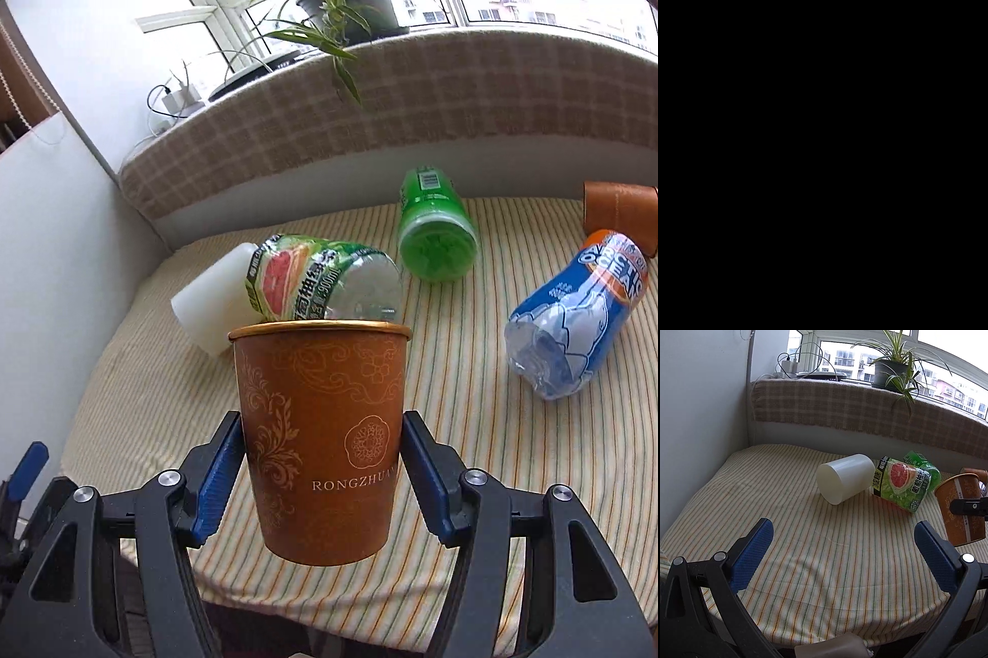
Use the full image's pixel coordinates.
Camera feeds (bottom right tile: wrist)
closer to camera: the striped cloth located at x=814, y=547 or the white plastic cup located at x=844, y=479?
striped cloth
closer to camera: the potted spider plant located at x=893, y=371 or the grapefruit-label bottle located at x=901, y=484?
grapefruit-label bottle
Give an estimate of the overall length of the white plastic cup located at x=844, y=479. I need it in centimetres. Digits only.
10.7
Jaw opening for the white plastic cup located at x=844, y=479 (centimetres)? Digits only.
6.7
